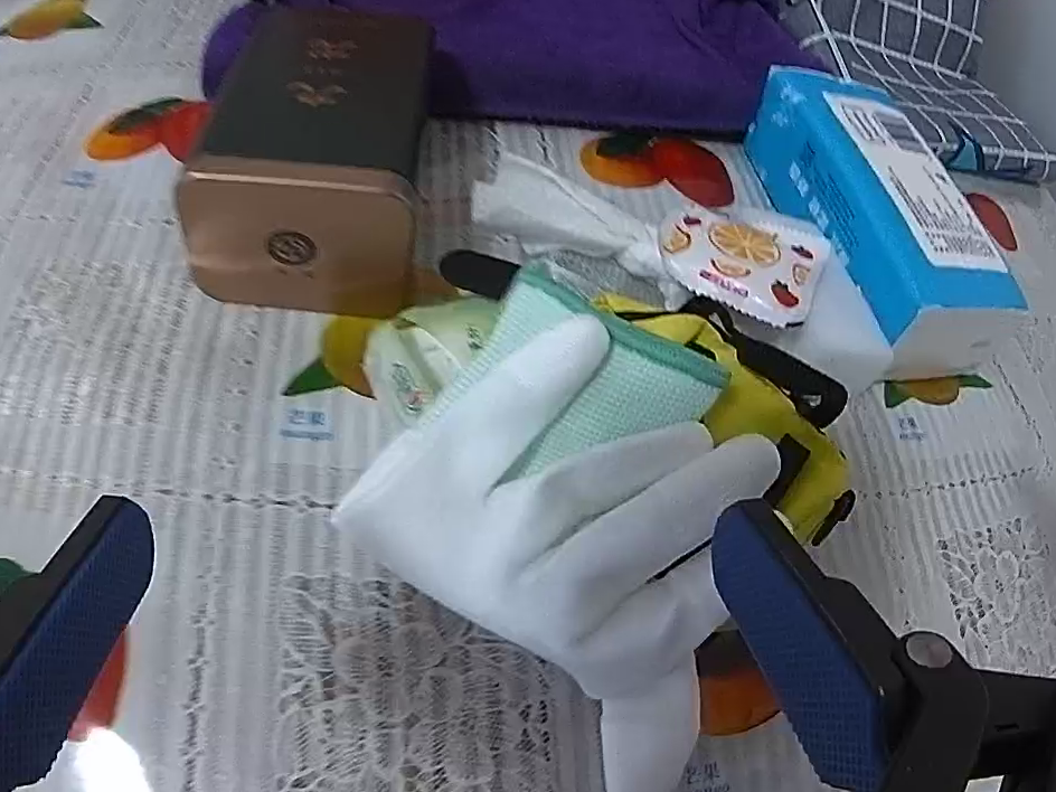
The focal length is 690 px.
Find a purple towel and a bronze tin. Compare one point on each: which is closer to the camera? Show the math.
Purple towel: at (535, 25), depth ≈ 40.1 cm
Bronze tin: at (310, 158), depth ≈ 21.4 cm
Comparison: 21.4 < 40.1
Closer: bronze tin
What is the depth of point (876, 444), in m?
0.235
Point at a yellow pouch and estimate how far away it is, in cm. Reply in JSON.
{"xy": [767, 415], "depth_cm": 19.1}
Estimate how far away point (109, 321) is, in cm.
24.1
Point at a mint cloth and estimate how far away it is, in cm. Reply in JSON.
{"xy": [601, 382], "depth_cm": 17.6}
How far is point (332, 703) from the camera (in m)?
0.169
